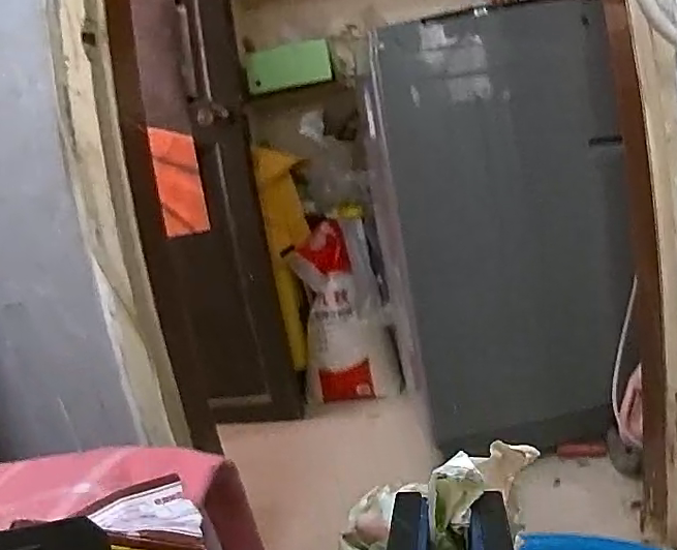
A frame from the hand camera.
Query: the depth at point [294, 192]? Measure in centimeters. Answer in JSON.
Result: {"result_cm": 167.8}
Query: Give the depth of point [614, 422] relative to the camera. Measure in centimeters. Answer in JSON.
Result: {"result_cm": 114.1}
Query: ok so point [183, 35] and point [103, 182], which one is further away from the camera in this shot
Answer in JSON.
Result: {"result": "point [183, 35]"}
Query: Estimate the depth separation of point [340, 206] relative to point [482, 223]. Measure in centimeters. Answer in JSON.
Result: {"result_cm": 66.8}
Query: How distant is point [614, 422] from point [103, 182]? Measure in centimeters. Answer in JSON.
Result: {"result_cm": 100.5}
Query: Distance of point [495, 283] from the lens? Measure in centimeters. Answer in JSON.
Result: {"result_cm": 110.3}
